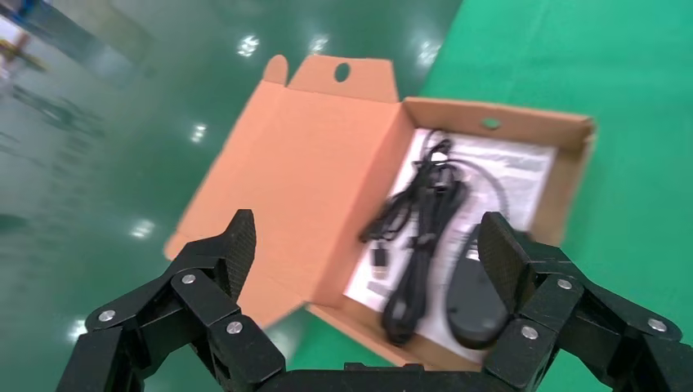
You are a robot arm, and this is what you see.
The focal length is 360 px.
1. is there a printed sheet here
yes
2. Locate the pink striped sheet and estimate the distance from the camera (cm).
The camera can't see the pink striped sheet from here.
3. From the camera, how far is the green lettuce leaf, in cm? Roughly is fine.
No green lettuce leaf in view, so I can't say.
4. The spot at pixel 605,23 is it farther from camera than the spot at pixel 675,160?
yes
